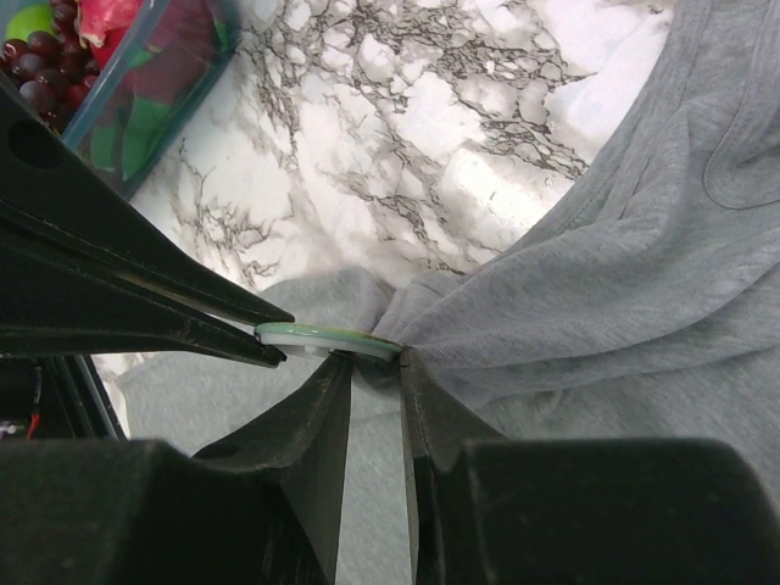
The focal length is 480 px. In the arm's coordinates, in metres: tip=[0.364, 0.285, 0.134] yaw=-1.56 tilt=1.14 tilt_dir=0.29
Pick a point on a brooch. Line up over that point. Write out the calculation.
Brooch: at (328, 338)
Going straight down, the gripper lands at: (373, 358)
Gap right in the image ≈ 0.001 m
Gap up in the image ≈ 0.004 m
Image right, in the arm's axes = (cos(yaw), sin(yaw)) = (cos(-1.56), sin(-1.56)) = (0.011, -1.000)
Image up, in the arm's axes = (-sin(yaw), cos(yaw)) = (1.000, 0.011)
Move = gap right * image right + gap up * image up = 0.001 * (0.011, -1.000) + 0.004 * (1.000, 0.011) = (0.004, -0.001) m
Goal = tip + move = (0.364, 0.285) + (0.004, -0.001) = (0.368, 0.284) m
Distance to move = sqrt(0.004^2 + (-0.001)^2) = 0.004 m
Lined up before the move (within 0.02 m)? 0.004 < 0.02, so yes
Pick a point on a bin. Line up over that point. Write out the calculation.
Bin: at (151, 81)
Going straight down, the gripper lands at: (373, 358)
Gap right in the image ≈ -0.240 m
Gap up in the image ≈ 0.223 m
Image right, in the arm's axes = (cos(yaw), sin(yaw)) = (cos(-1.56), sin(-1.56)) = (0.011, -1.000)
Image up, in the arm's axes = (-sin(yaw), cos(yaw)) = (1.000, 0.011)
Move = gap right * image right + gap up * image up = -0.240 * (0.011, -1.000) + 0.223 * (1.000, 0.011) = (0.220, 0.242) m
Goal = tip + move = (0.364, 0.285) + (0.220, 0.242) = (0.584, 0.527) m
Distance to move = sqrt(0.220^2 + 0.242^2) = 0.327 m
Lined up before the move (within 0.02 m)? 0.327 >= 0.02, so no
